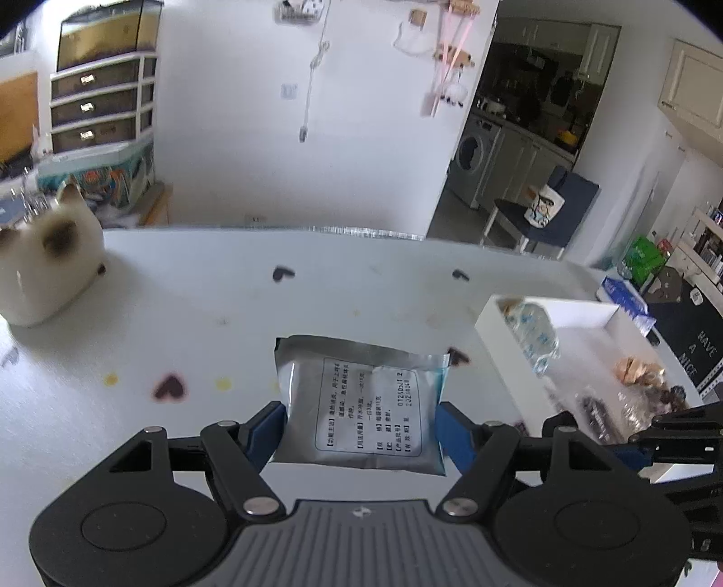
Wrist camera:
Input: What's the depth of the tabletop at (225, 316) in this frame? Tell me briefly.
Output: Maybe 33.7 centimeters.
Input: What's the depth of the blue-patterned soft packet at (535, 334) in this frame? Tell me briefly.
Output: Maybe 34.6 centimeters.
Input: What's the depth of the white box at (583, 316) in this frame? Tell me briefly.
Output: Maybe 45.2 centimeters.
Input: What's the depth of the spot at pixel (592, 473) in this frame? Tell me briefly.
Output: Maybe 6.0 centimeters.
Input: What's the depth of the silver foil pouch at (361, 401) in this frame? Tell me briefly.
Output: Maybe 15.4 centimeters.
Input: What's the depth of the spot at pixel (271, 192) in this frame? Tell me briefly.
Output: Maybe 119.9 centimeters.
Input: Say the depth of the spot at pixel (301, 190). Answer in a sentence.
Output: The depth is 122.4 centimeters.
